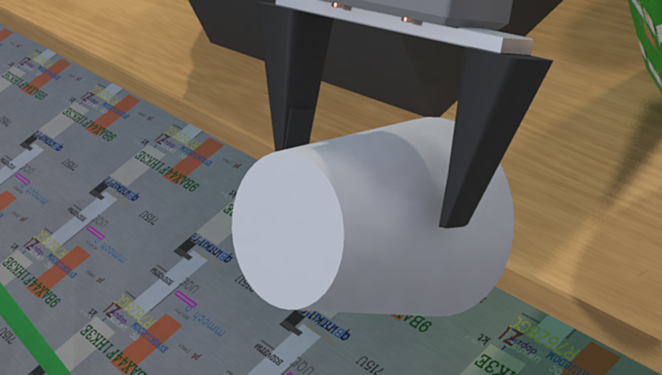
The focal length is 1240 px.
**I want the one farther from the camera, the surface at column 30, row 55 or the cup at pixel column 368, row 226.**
surface at column 30, row 55

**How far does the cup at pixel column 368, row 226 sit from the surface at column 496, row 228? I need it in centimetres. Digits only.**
6.3

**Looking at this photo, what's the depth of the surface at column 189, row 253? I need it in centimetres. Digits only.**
204.8

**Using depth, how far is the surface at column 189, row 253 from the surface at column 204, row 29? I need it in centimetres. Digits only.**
109.8

